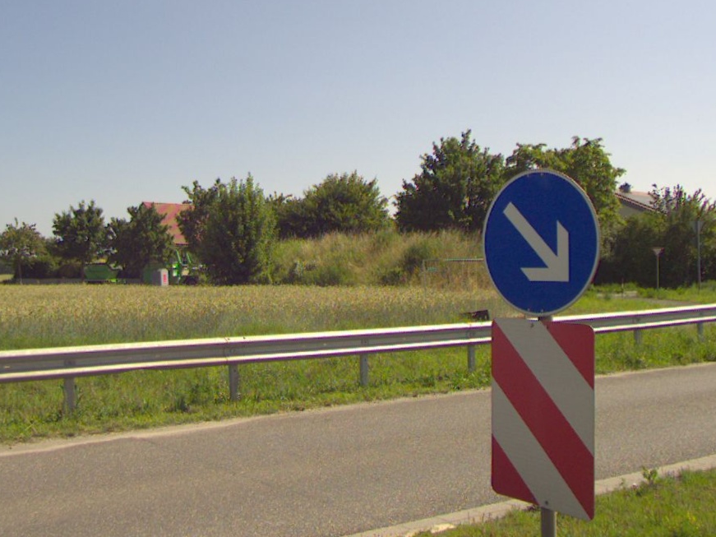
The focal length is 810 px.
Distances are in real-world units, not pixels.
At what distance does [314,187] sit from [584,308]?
60.7 meters

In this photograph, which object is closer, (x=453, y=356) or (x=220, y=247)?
(x=453, y=356)

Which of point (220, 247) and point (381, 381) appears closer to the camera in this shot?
point (381, 381)

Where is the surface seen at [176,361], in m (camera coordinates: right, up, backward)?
(-2.39, -1.18, -10.49)

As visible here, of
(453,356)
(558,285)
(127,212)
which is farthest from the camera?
(127,212)

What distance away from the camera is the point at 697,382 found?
30.9ft

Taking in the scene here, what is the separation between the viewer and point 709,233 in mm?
67308

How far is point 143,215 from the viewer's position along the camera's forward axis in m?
72.1

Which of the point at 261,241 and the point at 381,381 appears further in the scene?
the point at 261,241

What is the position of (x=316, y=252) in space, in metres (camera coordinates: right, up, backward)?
(-2.59, 0.91, -50.16)

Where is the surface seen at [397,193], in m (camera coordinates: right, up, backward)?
(2.60, 5.03, -58.17)

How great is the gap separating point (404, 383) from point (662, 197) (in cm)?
6203

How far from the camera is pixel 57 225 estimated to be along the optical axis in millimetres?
73204

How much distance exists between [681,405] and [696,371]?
3.00m

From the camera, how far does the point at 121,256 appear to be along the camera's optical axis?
71.4 meters

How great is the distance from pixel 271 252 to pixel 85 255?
27042 millimetres

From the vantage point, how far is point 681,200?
6538cm

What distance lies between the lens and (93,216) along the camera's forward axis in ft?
244

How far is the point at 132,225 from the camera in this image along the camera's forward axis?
2869 inches

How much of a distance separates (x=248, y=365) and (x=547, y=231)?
651 centimetres

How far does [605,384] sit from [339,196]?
55173 millimetres

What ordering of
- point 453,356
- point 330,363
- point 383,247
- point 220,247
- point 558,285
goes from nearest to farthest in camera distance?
point 558,285 < point 330,363 < point 453,356 < point 383,247 < point 220,247

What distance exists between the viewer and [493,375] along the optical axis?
32.6 ft
